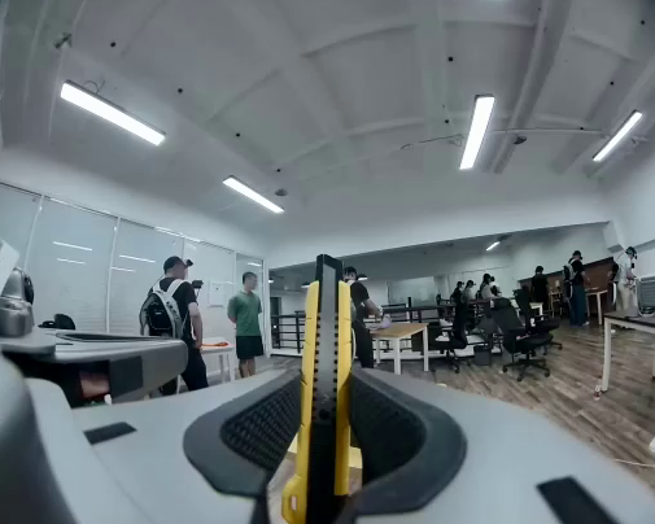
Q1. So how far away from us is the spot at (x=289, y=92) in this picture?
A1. Roughly 219.4 centimeters from the viewpoint.

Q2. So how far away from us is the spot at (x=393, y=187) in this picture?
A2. Roughly 401.5 centimeters from the viewpoint.

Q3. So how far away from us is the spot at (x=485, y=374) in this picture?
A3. Roughly 208.4 centimeters from the viewpoint.

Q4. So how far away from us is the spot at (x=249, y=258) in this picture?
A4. Roughly 442.9 centimeters from the viewpoint.

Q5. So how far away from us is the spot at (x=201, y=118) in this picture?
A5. Roughly 219.0 centimeters from the viewpoint.

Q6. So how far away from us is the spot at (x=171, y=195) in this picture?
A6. Roughly 276.8 centimeters from the viewpoint.

